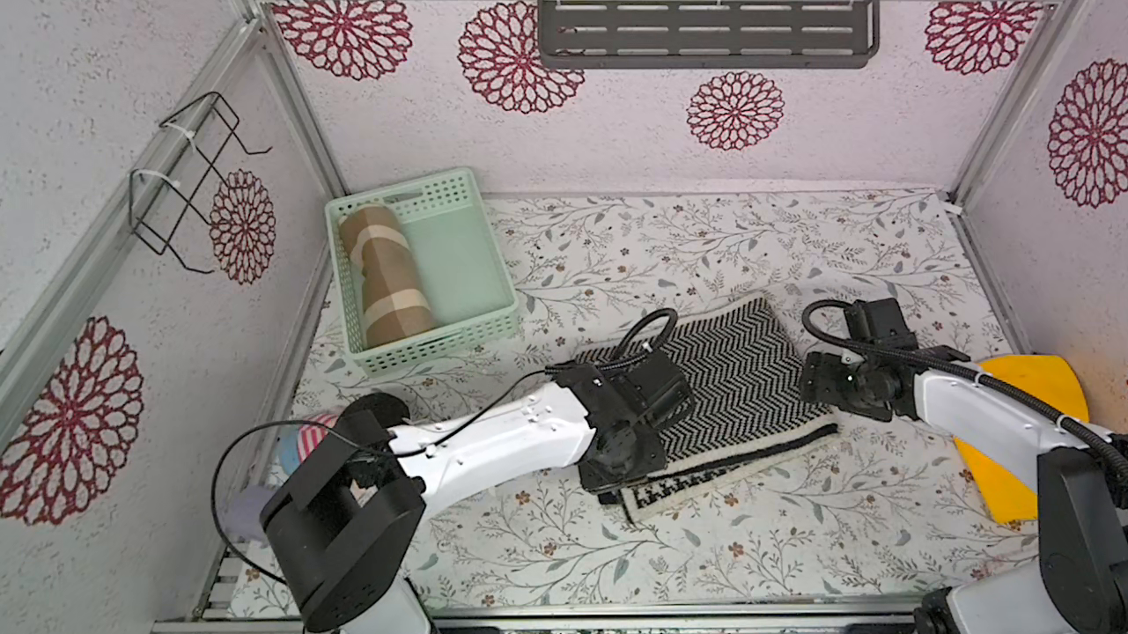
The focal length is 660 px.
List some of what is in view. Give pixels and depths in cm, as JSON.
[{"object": "brown beige plaid scarf", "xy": [395, 303], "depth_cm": 100.3}, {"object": "mint green plastic basket", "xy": [418, 271], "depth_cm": 116.0}]
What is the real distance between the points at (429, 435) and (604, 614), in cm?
45.3
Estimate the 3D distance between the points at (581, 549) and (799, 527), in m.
0.285
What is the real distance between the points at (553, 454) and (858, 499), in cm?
51.3
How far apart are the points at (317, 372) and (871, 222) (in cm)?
97.8
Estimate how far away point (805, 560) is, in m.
0.833
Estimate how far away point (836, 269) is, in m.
1.135
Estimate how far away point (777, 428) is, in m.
0.912
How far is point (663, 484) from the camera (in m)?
0.881
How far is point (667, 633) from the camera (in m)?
0.787
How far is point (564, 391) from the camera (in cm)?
59.9
